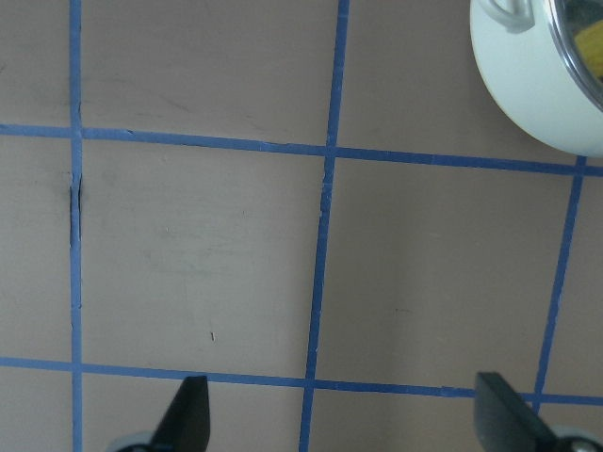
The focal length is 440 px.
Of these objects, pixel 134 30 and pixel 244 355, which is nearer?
pixel 134 30

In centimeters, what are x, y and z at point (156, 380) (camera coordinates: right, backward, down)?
(-15.4, -45.1, 16.1)

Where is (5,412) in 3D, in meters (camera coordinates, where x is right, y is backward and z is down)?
(-0.318, -0.457, 0.199)

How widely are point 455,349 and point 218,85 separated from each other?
1.151ft

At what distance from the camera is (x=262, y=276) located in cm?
43.3

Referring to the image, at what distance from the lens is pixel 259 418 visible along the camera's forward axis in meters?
0.46

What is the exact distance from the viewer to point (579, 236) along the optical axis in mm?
428

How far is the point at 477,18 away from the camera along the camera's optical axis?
1.144 feet

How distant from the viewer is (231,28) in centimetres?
39.3

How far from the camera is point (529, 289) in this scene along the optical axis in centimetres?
43.6

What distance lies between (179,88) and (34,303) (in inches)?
10.26

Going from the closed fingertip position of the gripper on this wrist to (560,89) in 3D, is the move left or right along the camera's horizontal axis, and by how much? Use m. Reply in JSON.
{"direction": "right", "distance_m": 0.163}

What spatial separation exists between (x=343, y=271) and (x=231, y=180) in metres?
0.14

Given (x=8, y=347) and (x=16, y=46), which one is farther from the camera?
(x=8, y=347)

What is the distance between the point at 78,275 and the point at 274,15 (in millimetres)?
312

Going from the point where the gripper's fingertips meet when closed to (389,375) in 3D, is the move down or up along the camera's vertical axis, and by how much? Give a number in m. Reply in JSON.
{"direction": "down", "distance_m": 0.097}

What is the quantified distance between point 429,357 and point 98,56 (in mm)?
432

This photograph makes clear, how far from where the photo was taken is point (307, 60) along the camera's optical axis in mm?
398

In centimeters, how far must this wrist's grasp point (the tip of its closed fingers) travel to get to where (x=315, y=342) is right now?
29.1

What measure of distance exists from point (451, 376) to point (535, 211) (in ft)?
0.61

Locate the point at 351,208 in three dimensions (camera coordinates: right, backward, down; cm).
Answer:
(4.5, -42.2, -1.6)

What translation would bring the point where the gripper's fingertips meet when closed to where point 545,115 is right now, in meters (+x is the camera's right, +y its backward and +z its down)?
(0.170, -0.168, -0.142)

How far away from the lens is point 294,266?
1.415 feet

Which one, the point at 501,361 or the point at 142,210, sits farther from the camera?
the point at 501,361

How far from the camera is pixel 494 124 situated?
409 millimetres
